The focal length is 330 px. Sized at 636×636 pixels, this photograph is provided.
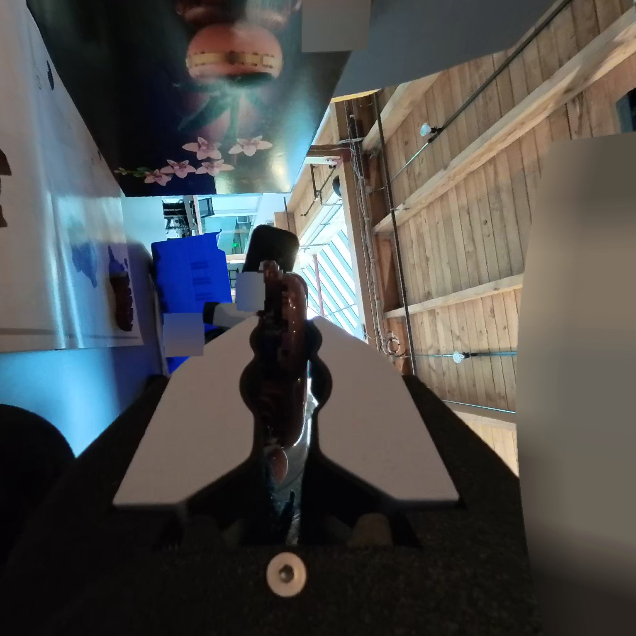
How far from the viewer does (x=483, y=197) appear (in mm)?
3469

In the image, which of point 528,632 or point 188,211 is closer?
point 528,632

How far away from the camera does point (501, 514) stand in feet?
0.203

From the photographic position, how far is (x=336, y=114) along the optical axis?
481.6cm

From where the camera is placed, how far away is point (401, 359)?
15.398ft

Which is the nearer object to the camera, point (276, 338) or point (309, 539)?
point (309, 539)

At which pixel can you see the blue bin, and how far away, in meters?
(190, 285), 0.473 meters

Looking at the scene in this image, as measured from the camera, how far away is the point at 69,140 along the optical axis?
210 millimetres

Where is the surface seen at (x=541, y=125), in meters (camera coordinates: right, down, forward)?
(1.720, -1.476, 2.920)

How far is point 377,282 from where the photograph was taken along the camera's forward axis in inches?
183.93

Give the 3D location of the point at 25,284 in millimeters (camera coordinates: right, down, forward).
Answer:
(-114, -13, 121)

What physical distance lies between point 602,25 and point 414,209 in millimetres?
1973

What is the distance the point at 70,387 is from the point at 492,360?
12.675 ft

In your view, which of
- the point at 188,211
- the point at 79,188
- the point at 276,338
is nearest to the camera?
the point at 276,338

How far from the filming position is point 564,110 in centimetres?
276.7

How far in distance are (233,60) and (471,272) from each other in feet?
12.501

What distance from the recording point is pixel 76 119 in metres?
0.232

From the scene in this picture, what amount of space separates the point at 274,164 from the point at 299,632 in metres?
0.374
